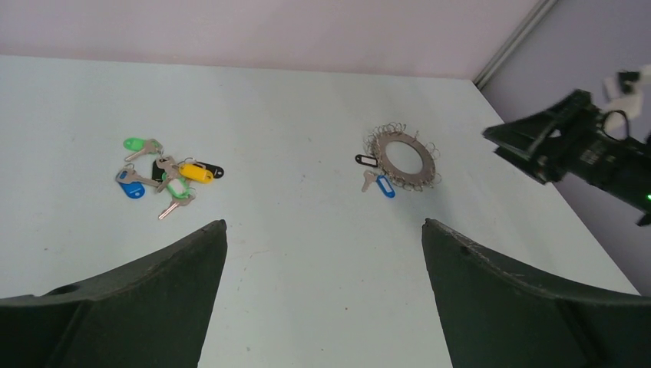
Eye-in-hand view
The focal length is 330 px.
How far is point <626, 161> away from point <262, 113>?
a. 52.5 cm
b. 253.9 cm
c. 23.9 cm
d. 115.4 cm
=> a. 52.5 cm
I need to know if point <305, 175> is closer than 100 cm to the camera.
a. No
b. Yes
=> b. Yes
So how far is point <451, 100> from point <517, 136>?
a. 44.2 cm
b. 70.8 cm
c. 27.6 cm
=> a. 44.2 cm
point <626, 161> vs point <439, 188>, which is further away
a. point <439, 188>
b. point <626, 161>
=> a. point <439, 188>
